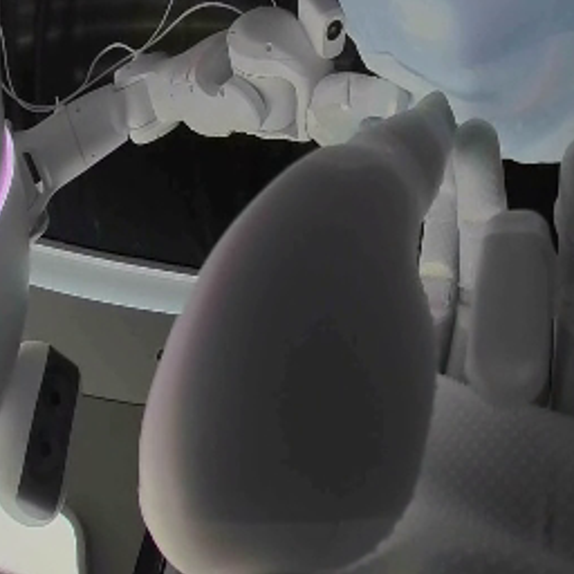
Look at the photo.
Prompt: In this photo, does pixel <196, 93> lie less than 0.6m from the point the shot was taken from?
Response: yes

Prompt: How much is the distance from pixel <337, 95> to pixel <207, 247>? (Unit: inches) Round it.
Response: around 65in

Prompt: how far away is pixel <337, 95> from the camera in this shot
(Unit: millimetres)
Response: around 231mm

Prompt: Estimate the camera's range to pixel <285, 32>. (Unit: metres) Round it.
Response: around 0.26m

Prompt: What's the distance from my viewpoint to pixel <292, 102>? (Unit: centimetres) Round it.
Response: around 28cm

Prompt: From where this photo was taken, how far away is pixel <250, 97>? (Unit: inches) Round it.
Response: around 11in

